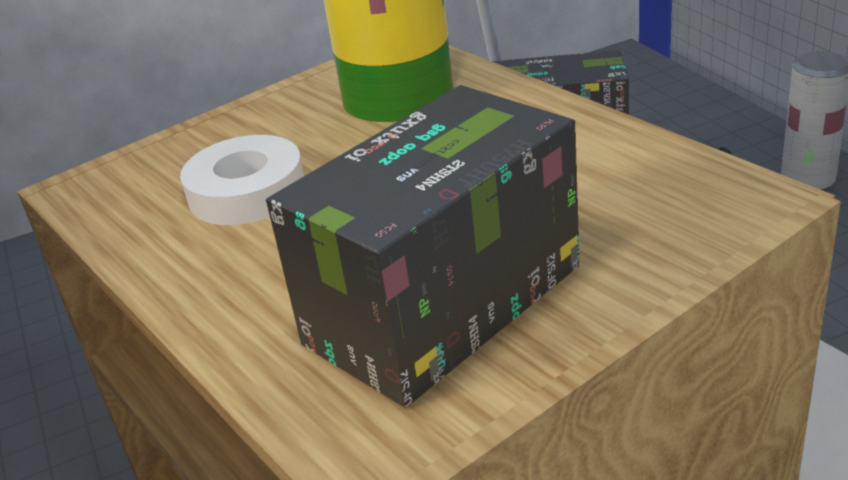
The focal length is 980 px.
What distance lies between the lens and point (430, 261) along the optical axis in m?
0.393

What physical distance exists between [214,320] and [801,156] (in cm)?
69.6

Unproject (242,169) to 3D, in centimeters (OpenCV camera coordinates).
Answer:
(-10.9, -4.2, 58.8)

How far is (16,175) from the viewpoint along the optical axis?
3.501 ft

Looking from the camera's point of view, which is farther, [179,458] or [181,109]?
[181,109]

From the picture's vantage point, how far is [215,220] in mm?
552

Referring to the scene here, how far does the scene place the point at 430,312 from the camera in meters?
0.404

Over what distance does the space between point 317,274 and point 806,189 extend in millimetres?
270

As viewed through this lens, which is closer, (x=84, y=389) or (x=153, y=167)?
(x=153, y=167)

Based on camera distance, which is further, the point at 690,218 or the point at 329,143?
the point at 329,143

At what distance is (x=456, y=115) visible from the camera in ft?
1.479

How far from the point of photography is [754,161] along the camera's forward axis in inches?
41.42

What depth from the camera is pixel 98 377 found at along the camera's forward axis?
0.690m

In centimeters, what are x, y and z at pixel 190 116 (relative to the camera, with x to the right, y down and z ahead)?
(-26.8, -14.2, 112.2)

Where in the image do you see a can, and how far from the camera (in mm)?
(815, 118), 942 mm

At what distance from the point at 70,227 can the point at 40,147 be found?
54.6 centimetres

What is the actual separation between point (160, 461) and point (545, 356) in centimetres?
43.1

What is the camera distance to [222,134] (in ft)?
2.114
